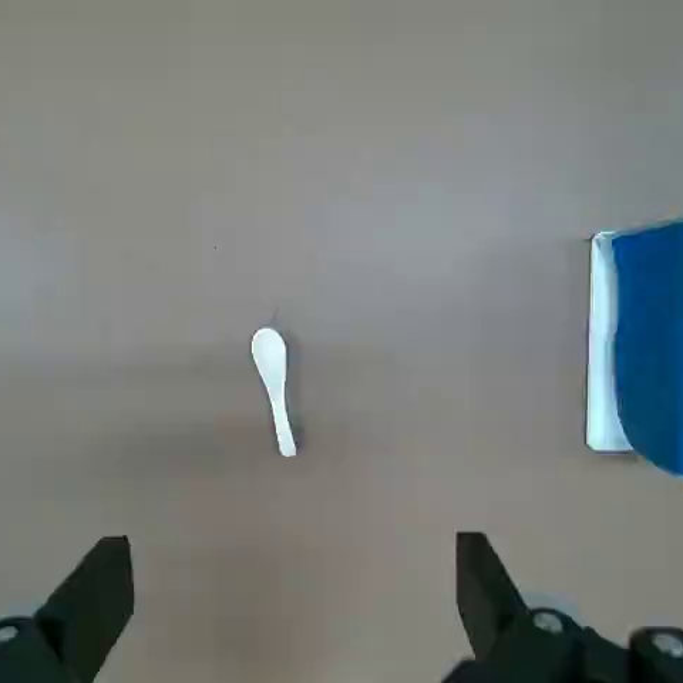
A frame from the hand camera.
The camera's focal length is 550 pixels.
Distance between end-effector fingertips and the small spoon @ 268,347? 0.448 metres
